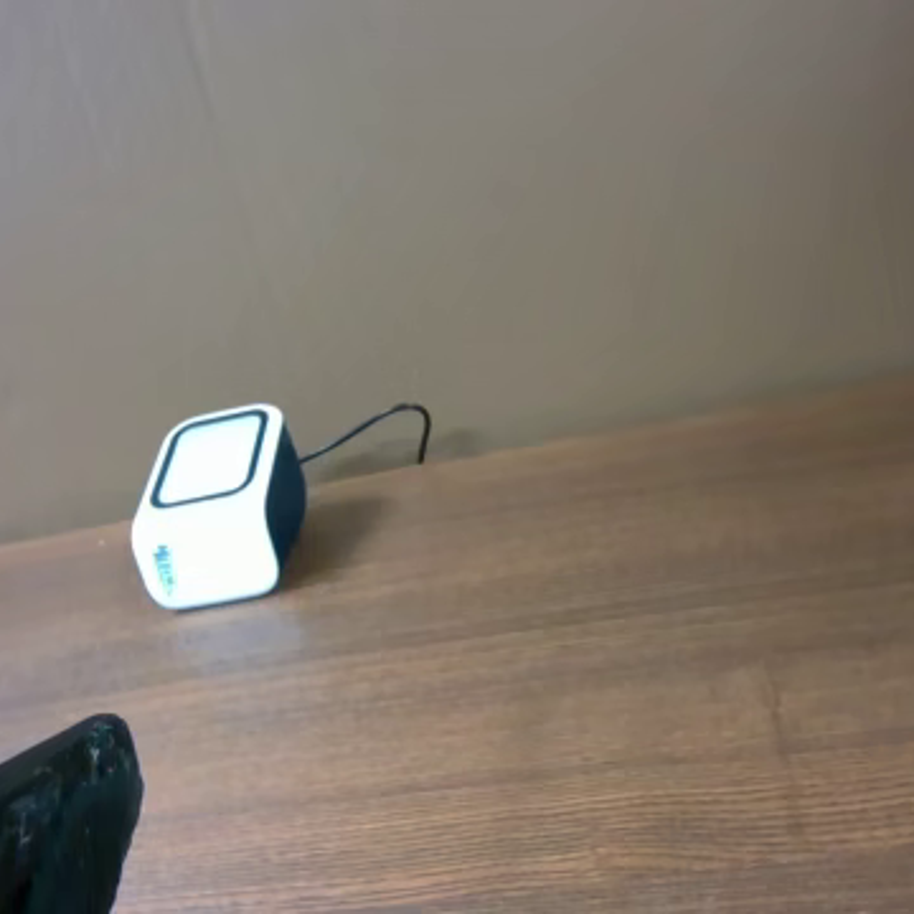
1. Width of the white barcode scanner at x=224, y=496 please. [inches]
4.4
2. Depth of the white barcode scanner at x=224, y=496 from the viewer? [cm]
51.1
